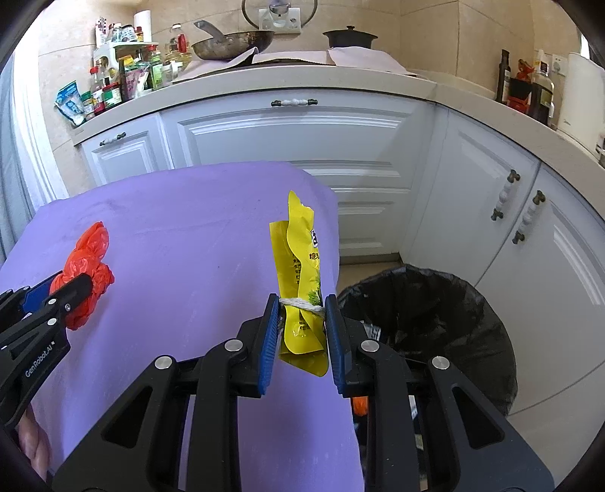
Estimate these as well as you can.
1. distance from camera to the spot at pixel (153, 127)? In inches, please. Number only.
20
2. Depth reading at the spot at pixel (421, 313)? In inches, please. Number only.
12
3. I need to know if the spot at pixel (462, 311) is closer than 8 inches to the camera.
no
4. What's the distance between the spot at pixel (337, 92) and the spot at pixel (462, 311)? In inches, please. Number only.
22
5. Please tell me the depth of the spot at pixel (324, 148) as seen from the camera. In inches, please. Number only.
25
6. So how far away from us is the spot at pixel (327, 375) in this picture? In inches, please. Number only.
5
